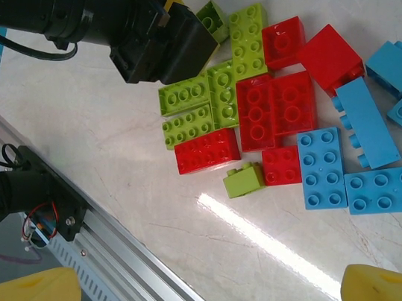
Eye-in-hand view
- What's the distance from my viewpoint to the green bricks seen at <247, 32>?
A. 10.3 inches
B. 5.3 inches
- A
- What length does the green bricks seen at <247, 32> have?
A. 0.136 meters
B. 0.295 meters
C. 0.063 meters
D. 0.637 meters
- C
